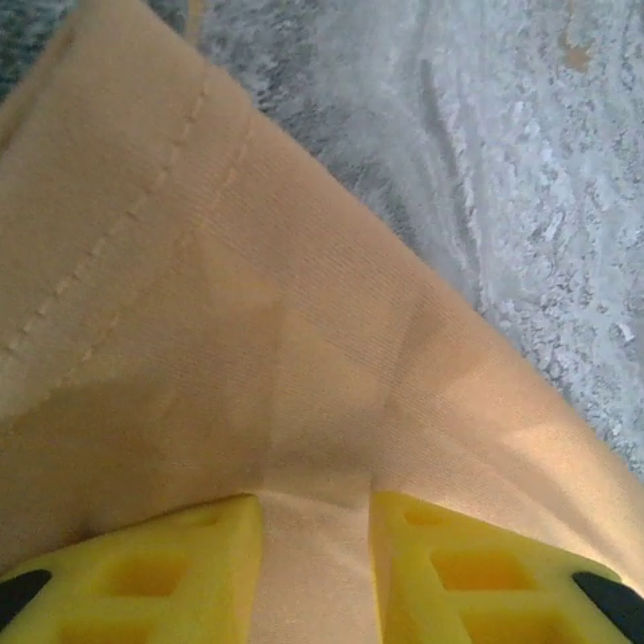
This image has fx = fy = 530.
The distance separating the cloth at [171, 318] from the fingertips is 4.7 cm.
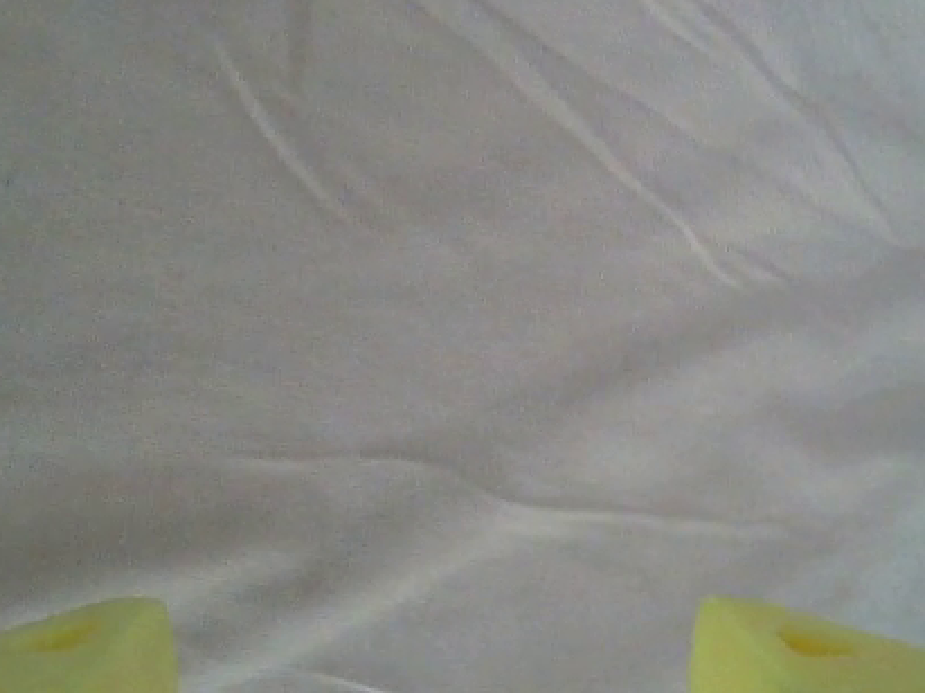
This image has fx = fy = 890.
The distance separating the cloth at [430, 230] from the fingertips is 8.6 cm.
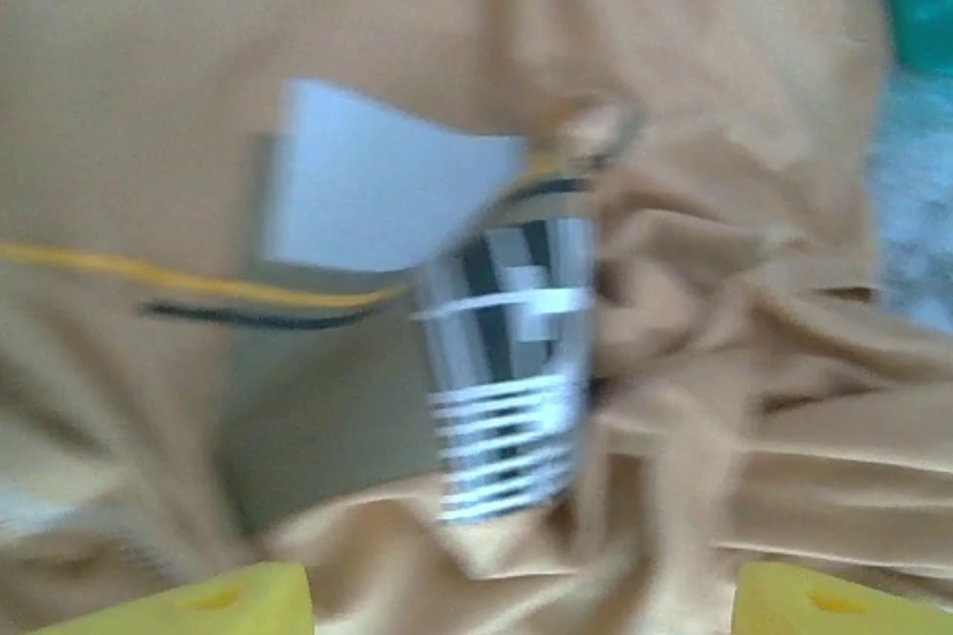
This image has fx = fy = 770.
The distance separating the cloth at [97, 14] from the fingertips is 13.6 cm.
